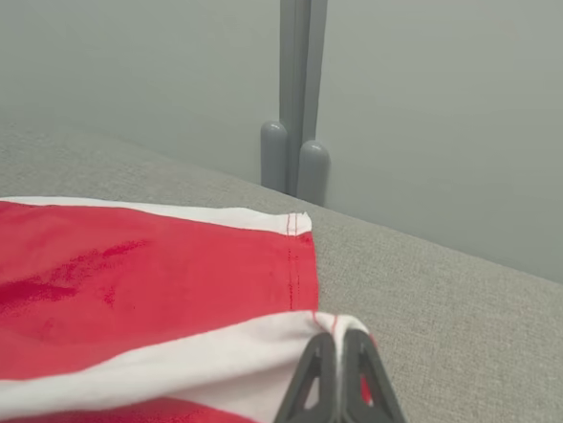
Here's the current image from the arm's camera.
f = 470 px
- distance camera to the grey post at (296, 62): 626 millimeters
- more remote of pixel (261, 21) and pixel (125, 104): pixel (125, 104)
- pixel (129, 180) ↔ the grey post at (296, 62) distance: 335 millimeters
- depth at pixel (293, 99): 655 millimeters
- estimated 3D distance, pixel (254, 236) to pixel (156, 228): 61 millimeters
